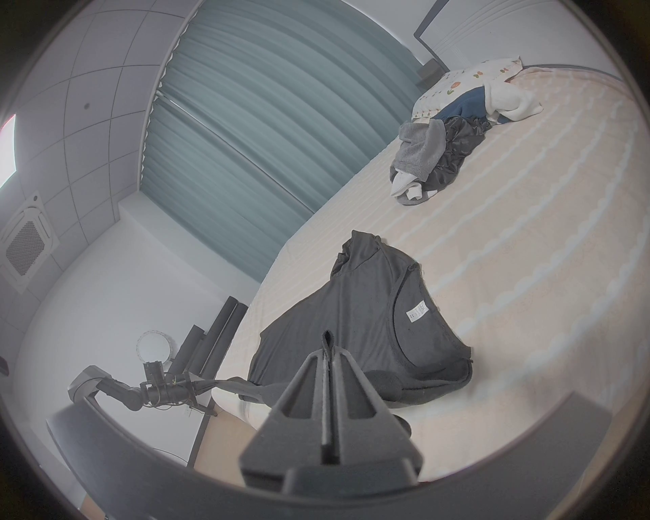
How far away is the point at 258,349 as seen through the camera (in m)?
0.58

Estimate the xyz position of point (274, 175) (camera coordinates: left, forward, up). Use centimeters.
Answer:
(51.0, 163.8, 86.2)

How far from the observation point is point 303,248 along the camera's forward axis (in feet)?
3.36

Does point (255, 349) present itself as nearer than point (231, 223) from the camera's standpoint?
Yes

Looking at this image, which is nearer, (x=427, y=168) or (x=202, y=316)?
(x=427, y=168)

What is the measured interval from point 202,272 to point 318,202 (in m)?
1.95

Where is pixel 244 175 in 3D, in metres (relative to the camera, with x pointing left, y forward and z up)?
(0.860, 1.674, 0.905)

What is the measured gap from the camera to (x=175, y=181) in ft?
5.80

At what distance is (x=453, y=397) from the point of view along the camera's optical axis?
0.12 meters

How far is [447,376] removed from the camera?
5.51 inches

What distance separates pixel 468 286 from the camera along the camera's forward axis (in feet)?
0.62

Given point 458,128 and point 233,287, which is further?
point 233,287

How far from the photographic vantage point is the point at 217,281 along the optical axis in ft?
7.70

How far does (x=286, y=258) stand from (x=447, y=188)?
3.547ft

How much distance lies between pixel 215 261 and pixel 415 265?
2.85m

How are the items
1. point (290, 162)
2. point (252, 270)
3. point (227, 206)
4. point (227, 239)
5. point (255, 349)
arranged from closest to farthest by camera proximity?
1. point (255, 349)
2. point (290, 162)
3. point (227, 206)
4. point (227, 239)
5. point (252, 270)

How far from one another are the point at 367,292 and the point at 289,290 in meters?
0.47

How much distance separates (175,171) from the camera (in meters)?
1.67

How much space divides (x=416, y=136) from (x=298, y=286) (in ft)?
2.08

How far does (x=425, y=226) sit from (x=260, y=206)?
190.6 centimetres

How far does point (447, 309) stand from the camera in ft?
0.65

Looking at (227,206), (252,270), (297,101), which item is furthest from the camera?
(252,270)

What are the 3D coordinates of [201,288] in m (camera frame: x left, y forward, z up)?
(1.790, 2.205, -0.411)
